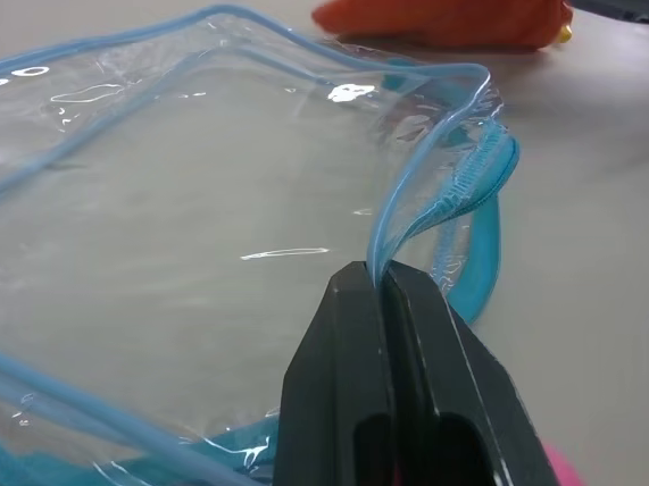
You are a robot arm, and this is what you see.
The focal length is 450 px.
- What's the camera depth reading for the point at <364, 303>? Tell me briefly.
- About 2.8 inches.
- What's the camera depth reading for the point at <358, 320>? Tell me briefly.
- About 2.7 inches.
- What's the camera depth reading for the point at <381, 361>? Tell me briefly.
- About 2.4 inches.
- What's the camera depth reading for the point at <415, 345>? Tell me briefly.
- About 2.6 inches.
